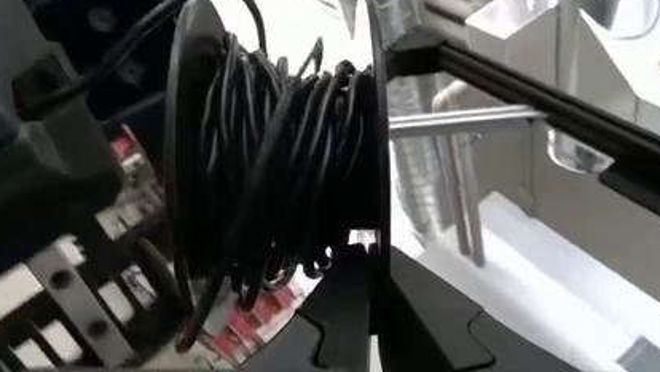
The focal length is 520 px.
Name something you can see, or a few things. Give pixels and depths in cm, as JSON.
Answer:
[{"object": "reel", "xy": [373, 206], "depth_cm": 9.7}]

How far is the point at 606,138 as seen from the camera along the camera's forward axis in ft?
1.741

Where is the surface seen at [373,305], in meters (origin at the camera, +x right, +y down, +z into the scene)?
(0.007, 0.020, 0.087)

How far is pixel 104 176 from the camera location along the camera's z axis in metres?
0.139

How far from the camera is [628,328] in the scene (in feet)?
10.122

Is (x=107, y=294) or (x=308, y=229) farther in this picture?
(x=107, y=294)

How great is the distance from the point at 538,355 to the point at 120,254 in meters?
0.146

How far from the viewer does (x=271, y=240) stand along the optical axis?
9.9cm

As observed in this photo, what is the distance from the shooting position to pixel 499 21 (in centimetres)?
200.5

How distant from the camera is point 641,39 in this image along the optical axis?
1.617 metres

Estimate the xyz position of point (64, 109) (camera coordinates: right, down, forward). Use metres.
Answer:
(-0.072, -0.021, 0.136)

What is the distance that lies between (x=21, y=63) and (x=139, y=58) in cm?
5.7

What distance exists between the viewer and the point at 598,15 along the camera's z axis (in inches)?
61.05

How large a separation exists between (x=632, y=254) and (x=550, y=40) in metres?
1.930

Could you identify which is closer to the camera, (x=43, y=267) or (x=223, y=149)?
(x=223, y=149)

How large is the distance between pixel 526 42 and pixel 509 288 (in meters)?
2.059

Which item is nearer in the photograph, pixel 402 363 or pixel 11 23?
pixel 402 363

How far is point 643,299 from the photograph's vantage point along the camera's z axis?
124.34 inches
